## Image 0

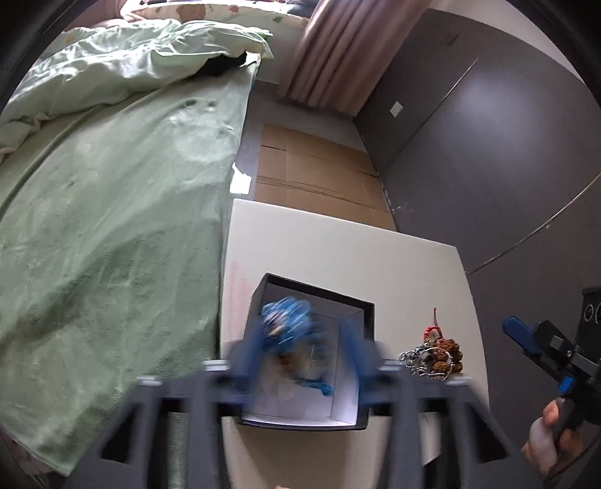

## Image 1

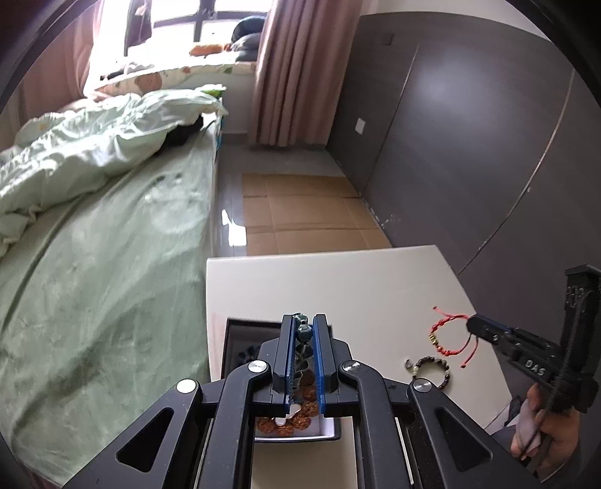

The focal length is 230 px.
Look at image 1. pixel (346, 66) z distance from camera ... 113.1cm
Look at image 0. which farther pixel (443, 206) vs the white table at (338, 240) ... pixel (443, 206)
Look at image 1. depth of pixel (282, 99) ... 121.5cm
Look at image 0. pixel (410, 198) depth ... 98.5cm
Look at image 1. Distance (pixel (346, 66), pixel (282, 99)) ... 51.5cm
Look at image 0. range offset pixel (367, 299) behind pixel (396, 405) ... 21.7cm
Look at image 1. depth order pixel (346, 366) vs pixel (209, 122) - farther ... pixel (209, 122)
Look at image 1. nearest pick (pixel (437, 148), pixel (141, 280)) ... pixel (141, 280)
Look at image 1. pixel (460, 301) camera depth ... 34.7cm
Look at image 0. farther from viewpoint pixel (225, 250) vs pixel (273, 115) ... pixel (273, 115)
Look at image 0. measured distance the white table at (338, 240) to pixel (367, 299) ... 8.4cm
